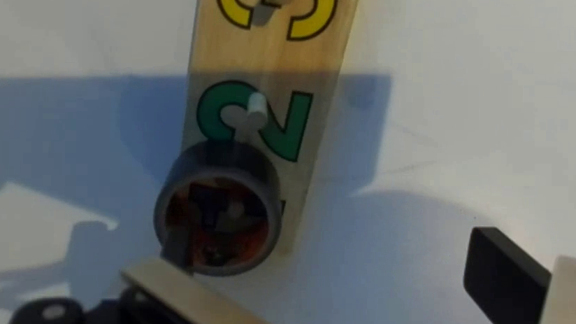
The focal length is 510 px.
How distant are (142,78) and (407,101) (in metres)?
0.103

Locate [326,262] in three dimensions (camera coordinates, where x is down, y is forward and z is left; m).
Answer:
(0.045, 0.232, -0.017)

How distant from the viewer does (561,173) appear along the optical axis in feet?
0.714

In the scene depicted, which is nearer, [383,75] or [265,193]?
[265,193]

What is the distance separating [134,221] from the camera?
0.221 metres

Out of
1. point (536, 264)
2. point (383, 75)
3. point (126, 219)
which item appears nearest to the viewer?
point (536, 264)

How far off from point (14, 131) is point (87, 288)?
8.2cm

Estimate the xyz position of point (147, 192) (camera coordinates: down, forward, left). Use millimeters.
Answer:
(13, 216, 61)

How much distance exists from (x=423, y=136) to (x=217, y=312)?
0.450 feet

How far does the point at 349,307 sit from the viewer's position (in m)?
0.242

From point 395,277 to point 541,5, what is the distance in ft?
0.402

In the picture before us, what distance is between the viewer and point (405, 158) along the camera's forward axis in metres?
0.213

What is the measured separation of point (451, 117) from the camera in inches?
8.14

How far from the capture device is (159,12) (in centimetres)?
18.7

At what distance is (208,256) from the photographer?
19.2cm

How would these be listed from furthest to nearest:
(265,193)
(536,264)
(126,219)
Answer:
(126,219) → (265,193) → (536,264)

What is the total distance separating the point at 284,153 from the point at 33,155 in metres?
0.106

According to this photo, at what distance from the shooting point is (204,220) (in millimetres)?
195

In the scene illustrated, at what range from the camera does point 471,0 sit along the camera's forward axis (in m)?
0.190

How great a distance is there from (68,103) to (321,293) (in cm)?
13.9

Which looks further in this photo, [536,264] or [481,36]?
[481,36]

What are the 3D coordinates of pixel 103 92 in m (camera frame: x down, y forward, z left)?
(-0.028, 0.198, 0.073)

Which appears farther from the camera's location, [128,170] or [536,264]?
[128,170]
